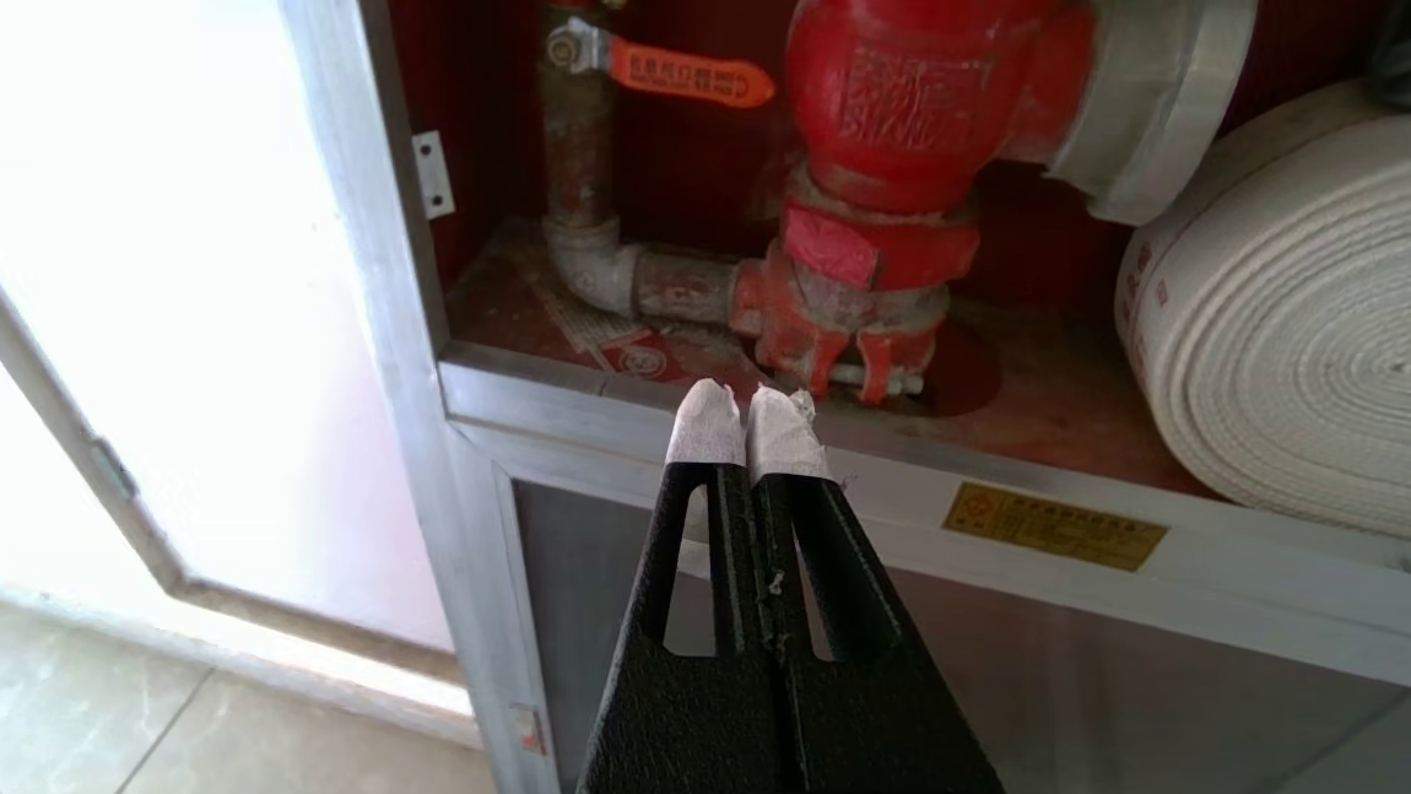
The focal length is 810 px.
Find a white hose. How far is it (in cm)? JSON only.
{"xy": [1288, 274], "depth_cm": 30.8}
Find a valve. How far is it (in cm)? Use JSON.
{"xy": [661, 71], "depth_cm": 32.9}
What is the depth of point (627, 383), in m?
0.405
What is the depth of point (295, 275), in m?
0.710
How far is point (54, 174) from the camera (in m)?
0.706
